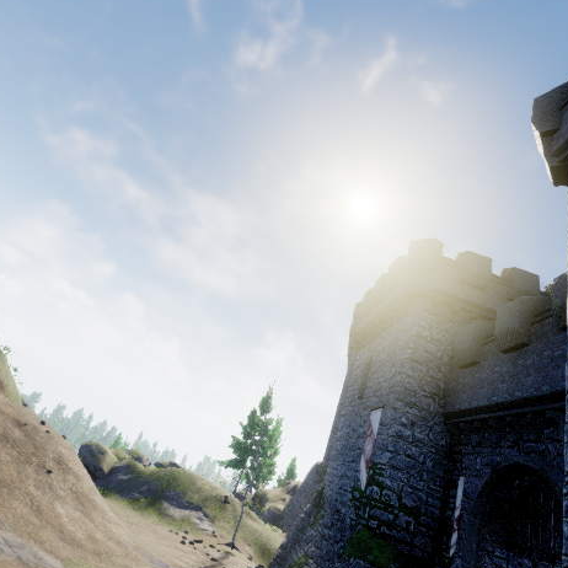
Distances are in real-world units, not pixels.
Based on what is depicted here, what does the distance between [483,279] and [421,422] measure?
8121 mm

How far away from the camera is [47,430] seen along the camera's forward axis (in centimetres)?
1482

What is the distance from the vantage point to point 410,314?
70.1 feet

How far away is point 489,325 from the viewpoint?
18.2m

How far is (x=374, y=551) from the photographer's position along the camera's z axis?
51.8 ft

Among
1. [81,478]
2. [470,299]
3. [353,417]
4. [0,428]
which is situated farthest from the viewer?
[353,417]

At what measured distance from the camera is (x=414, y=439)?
18356 mm

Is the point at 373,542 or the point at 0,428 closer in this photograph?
the point at 0,428

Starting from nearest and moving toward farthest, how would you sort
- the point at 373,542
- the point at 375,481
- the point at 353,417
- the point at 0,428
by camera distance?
the point at 0,428 → the point at 373,542 → the point at 375,481 → the point at 353,417

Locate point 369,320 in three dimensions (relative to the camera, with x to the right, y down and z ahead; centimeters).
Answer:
(582, 246, 2771)

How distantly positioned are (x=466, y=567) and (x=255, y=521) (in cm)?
1765

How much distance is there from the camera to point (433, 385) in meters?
19.5

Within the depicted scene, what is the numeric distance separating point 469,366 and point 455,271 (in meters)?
5.69

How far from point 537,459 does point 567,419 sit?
200 inches

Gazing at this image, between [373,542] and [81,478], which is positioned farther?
[373,542]

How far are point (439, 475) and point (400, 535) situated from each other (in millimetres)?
3023

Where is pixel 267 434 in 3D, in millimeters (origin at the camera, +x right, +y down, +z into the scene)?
(-1905, 16151, 43054)

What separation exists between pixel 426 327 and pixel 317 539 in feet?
40.4

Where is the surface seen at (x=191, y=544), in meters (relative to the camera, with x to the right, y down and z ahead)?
(-4.52, 12.50, 19.25)

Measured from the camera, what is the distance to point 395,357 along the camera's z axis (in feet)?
69.5

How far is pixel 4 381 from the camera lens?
810 inches

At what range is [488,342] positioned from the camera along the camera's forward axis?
17.2 m

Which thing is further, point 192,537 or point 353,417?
point 353,417
